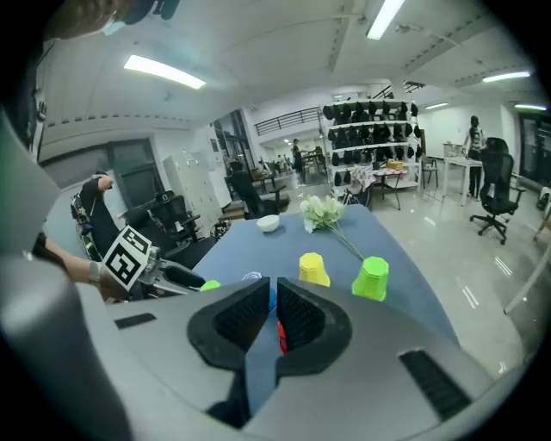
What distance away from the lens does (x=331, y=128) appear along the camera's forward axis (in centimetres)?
190.7

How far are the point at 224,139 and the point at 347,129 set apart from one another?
4316 millimetres

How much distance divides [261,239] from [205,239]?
43.98 inches

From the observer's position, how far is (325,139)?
222.0 centimetres

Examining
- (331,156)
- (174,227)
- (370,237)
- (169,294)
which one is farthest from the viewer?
(331,156)

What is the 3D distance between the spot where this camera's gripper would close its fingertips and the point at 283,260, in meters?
0.29

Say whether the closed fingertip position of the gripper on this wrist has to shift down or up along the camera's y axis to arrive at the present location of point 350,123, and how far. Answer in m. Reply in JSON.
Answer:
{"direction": "up", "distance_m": 1.661}

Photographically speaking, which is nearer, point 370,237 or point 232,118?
point 370,237

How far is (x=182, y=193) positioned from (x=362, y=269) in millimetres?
3135

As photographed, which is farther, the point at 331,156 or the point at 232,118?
the point at 232,118

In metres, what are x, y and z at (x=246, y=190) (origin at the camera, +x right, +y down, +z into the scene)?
(-0.330, -0.295, 1.484)

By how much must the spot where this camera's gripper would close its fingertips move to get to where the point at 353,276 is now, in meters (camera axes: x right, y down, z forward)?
(0.192, 0.091, 0.156)

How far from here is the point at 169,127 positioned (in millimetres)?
2235

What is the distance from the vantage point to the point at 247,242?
531mm

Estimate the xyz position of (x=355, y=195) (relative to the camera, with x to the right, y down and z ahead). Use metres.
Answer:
(1.281, -0.320, 1.871)

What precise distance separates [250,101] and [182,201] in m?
2.92

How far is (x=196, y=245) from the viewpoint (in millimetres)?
1275

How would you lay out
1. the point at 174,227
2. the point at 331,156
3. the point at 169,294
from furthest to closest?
1. the point at 331,156
2. the point at 174,227
3. the point at 169,294

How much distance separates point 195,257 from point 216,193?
2668 millimetres

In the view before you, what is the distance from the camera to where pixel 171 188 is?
243.8 cm

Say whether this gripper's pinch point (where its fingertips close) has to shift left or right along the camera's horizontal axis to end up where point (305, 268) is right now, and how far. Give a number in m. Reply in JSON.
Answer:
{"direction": "right", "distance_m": 0.068}

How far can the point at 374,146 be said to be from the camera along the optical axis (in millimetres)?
1821

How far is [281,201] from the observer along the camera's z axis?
5.730ft

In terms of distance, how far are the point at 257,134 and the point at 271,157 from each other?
43.09 inches

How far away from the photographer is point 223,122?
14.052 ft

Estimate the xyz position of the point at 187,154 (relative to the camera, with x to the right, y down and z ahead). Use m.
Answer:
(-2.021, -1.417, 2.502)

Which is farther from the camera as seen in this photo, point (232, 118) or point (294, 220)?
point (232, 118)
